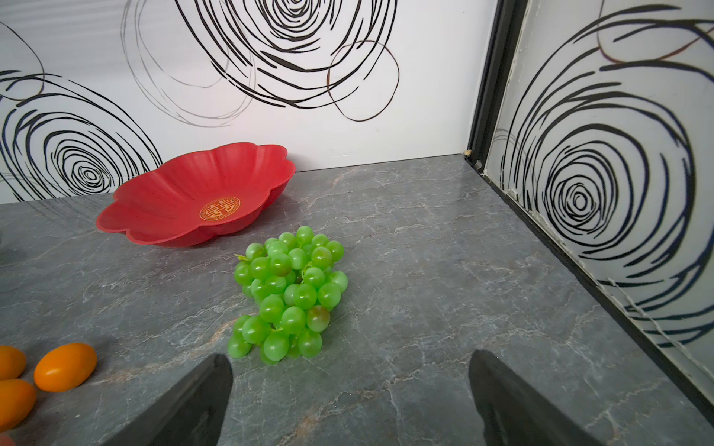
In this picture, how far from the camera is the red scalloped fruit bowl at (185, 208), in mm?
395

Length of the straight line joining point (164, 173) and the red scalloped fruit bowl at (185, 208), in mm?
68

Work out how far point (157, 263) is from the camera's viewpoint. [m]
0.308

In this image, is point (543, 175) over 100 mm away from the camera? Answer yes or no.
yes

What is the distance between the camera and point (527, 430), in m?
0.066

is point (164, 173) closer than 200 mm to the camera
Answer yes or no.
no

